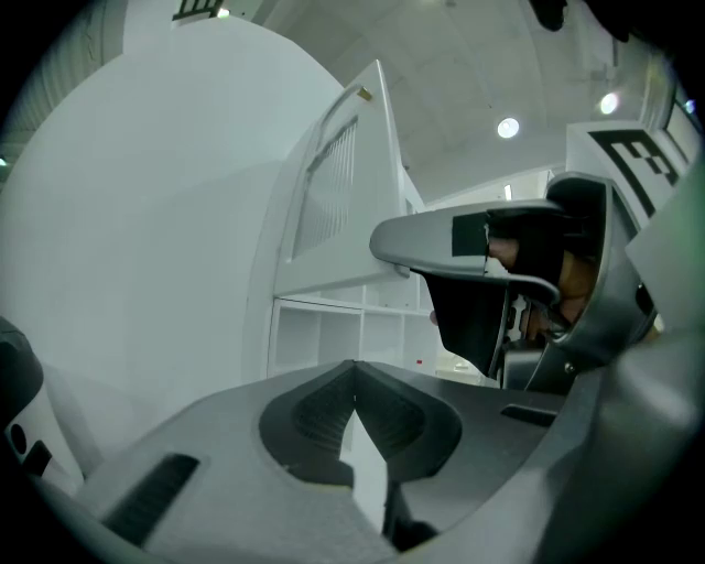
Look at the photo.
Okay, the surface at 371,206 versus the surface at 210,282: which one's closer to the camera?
the surface at 371,206
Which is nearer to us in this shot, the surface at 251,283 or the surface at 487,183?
the surface at 251,283
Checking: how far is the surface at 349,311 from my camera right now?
47.3 cm
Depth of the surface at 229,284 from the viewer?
45.2 cm
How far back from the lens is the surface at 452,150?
372.5 cm
